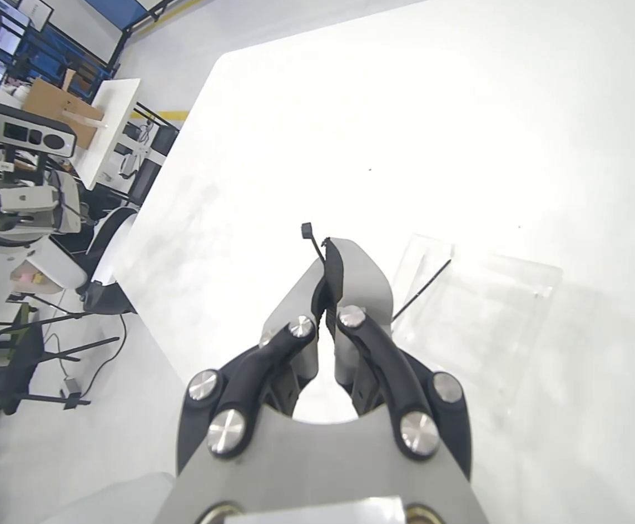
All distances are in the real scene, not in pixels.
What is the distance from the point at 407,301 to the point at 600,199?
0.15 meters

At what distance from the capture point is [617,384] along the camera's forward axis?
13.8 cm

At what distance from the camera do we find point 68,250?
1.69 metres

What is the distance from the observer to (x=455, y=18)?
0.869ft

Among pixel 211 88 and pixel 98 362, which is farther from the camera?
pixel 98 362

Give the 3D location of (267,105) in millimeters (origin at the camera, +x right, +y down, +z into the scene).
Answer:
(-81, -267, 429)

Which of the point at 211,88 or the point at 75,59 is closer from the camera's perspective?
the point at 211,88

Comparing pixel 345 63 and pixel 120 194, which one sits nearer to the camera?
pixel 345 63

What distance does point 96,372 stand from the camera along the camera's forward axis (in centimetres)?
213.5

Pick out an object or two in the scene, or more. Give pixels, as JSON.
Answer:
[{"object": "clear plastic tray", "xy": [500, 314]}]

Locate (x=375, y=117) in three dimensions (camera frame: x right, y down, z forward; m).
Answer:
(0.071, -0.172, 0.293)

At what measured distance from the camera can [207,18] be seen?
2473mm

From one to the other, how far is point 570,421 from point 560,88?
249 millimetres

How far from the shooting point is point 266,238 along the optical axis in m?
0.35

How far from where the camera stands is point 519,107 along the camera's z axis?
0.678ft

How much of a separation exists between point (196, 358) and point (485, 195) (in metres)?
0.40

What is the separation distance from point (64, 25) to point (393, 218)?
5577 mm

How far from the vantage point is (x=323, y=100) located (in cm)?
35.2
